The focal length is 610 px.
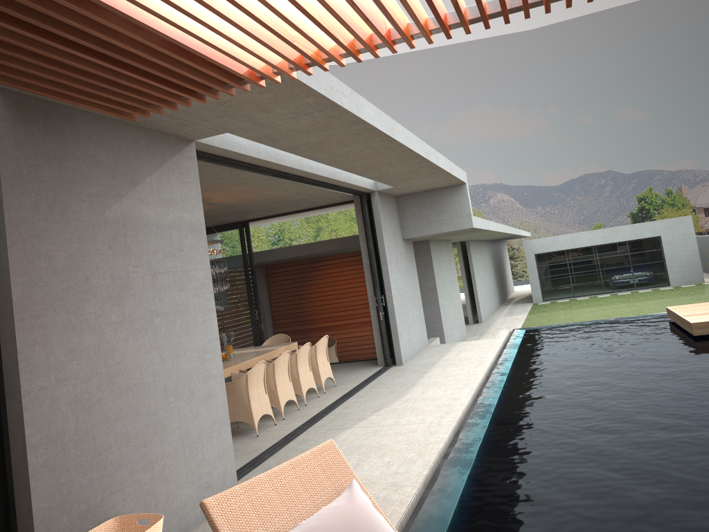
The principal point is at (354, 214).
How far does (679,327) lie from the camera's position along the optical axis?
35.7ft

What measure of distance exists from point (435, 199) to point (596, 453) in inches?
307

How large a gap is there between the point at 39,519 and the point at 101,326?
122 cm

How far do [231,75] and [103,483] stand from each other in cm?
280

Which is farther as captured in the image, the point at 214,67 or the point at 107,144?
the point at 107,144

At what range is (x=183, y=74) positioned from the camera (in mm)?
3518

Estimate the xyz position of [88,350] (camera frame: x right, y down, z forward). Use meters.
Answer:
(-1.79, 0.91, 4.13)

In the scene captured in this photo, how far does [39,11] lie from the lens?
2.67m

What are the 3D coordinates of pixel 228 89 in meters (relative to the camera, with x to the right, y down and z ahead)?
(-0.81, -0.81, 3.96)

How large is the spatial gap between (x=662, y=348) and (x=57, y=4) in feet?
30.7

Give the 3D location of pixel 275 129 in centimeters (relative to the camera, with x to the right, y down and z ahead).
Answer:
(-75, -82, 585)

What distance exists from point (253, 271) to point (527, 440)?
27.5ft

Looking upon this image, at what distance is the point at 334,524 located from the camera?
214 cm

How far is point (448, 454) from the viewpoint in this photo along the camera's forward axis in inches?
227

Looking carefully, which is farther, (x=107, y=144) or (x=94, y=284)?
(x=107, y=144)

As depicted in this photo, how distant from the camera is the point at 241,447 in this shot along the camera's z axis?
6.99 metres

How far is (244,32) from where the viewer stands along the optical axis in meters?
3.06

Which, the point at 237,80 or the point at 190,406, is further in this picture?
the point at 190,406

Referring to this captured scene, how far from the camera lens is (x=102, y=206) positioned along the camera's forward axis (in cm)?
449

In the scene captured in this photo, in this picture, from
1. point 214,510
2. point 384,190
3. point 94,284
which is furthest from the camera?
point 384,190

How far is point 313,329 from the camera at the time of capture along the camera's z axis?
16.7 metres

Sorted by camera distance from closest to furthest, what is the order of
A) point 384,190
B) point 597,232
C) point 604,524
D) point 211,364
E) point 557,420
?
point 604,524 < point 211,364 < point 557,420 < point 384,190 < point 597,232

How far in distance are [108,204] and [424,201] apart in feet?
28.9
